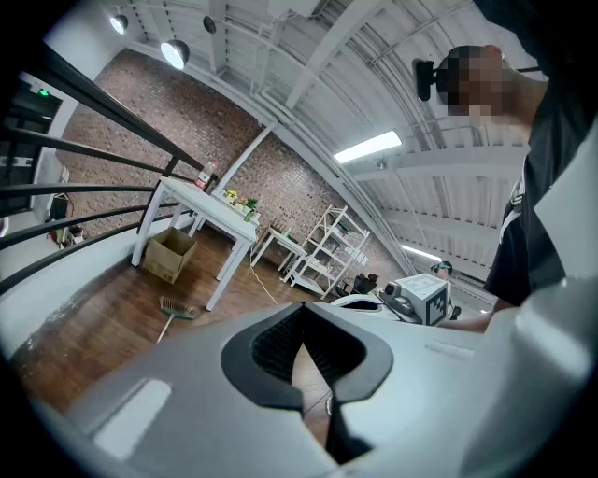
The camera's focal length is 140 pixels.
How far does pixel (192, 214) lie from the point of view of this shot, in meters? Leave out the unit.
2.092
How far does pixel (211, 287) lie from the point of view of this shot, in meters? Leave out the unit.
1.224
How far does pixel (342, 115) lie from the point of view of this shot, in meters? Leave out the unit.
1.896
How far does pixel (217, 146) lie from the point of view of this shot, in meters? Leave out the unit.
2.296
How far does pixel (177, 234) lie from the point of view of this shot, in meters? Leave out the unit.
1.157
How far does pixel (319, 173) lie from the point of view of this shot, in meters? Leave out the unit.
3.134
